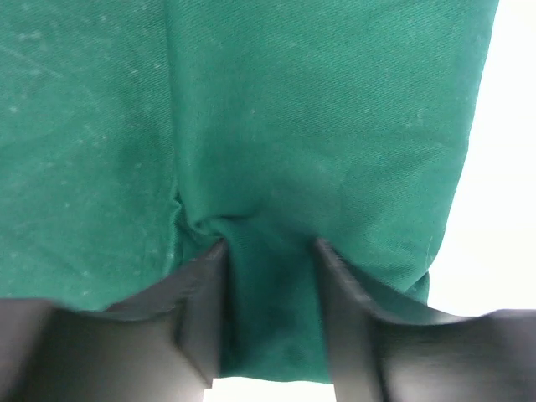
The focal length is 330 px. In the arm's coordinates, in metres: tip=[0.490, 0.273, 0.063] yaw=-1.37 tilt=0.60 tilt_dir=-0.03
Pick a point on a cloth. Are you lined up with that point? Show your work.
Cloth: pixel (170, 126)
Where the gripper would land, going straight down: (271, 245)
Offset right in the image ~ -0.039 m
Offset up in the image ~ 0.054 m
Image right, in the arm's axes = (cos(yaw), sin(yaw)) = (cos(-1.37), sin(-1.37)) = (0.199, -0.980)
Image up, in the arm's axes = (-sin(yaw), cos(yaw)) = (0.980, 0.199)
Move = offset right * image right + offset up * image up = -0.039 * (0.199, -0.980) + 0.054 * (0.980, 0.199) = (0.045, 0.049) m
Target = tip + move = (0.490, 0.273) + (0.045, 0.049) = (0.535, 0.322) m
Distance to move = sqrt(0.045**2 + 0.049**2) = 0.067 m
Lined up (within 0.02 m)? 0.067 >= 0.02, so no
